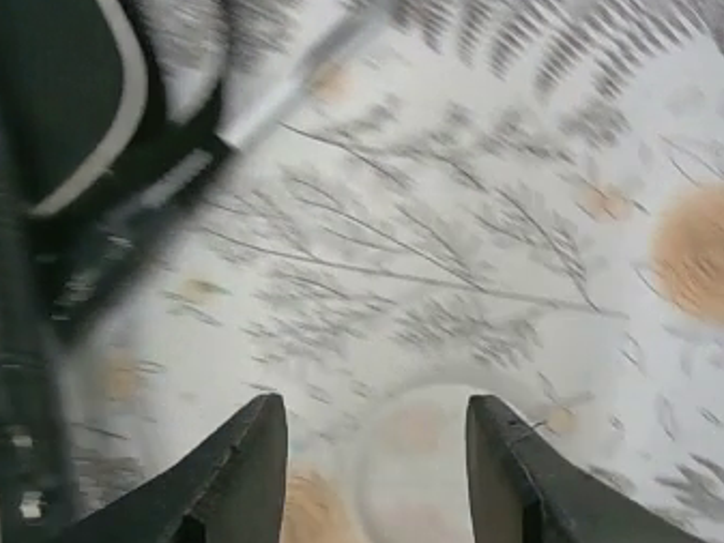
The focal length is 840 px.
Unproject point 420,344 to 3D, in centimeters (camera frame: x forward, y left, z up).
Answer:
(28.4, -2.0, -2.5)

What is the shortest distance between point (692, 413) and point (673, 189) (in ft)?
0.250

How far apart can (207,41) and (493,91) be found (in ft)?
0.360

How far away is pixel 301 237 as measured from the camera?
299 mm

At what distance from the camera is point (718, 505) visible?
0.845 feet

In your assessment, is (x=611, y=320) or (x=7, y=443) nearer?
(x=7, y=443)

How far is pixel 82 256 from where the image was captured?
0.287m

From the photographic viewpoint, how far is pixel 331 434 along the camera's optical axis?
28.0 centimetres

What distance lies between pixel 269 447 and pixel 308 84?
0.205m

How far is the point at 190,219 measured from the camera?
0.306 meters

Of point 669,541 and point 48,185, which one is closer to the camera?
point 669,541

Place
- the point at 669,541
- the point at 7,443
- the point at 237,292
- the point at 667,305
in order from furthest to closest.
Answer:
1. the point at 237,292
2. the point at 667,305
3. the point at 7,443
4. the point at 669,541

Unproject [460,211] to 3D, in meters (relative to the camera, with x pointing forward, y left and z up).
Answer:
(0.294, -0.035, 0.021)

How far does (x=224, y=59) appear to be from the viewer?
32.2 centimetres

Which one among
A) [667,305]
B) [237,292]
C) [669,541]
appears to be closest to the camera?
[669,541]

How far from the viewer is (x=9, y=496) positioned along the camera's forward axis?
0.243 meters

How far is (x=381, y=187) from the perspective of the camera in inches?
11.83

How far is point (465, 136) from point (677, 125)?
7.4 centimetres

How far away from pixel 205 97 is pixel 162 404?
0.112 metres

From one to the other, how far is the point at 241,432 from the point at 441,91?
0.683 ft

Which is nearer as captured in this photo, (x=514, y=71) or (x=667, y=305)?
(x=667, y=305)

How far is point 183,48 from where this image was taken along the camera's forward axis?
0.326 meters

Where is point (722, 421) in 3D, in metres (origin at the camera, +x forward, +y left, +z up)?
(0.264, -0.116, -0.048)
